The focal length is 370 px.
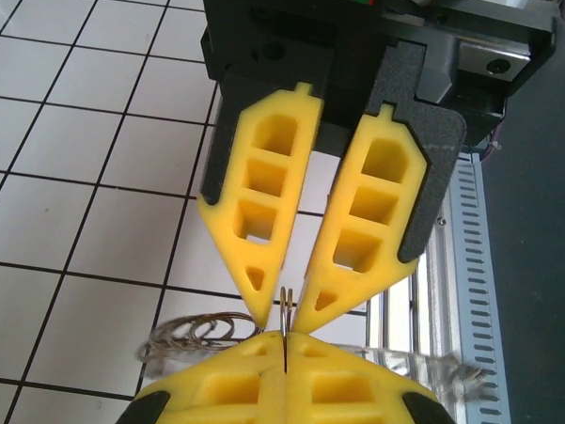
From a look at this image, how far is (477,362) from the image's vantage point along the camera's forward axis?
0.347m

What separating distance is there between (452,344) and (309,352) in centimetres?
32.8

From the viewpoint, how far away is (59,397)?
31.1 cm

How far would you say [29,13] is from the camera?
508mm

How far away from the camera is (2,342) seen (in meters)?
0.327

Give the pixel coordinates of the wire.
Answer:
(283, 313)

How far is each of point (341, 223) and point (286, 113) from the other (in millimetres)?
32

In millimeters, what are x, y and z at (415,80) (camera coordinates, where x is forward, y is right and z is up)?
(96, 34, 34)

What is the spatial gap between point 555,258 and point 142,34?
57.7 cm

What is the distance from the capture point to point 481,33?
104 mm

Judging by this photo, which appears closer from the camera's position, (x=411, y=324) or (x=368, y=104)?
(x=368, y=104)

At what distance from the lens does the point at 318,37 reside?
4.08 inches

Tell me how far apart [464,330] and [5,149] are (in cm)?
52.7

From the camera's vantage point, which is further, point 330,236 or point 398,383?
point 330,236

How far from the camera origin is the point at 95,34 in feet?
1.640

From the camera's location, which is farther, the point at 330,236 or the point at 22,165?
the point at 22,165

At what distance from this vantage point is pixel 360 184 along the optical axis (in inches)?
3.78

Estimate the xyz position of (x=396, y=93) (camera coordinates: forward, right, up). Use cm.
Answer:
(9.6, 2.9, 3.0)
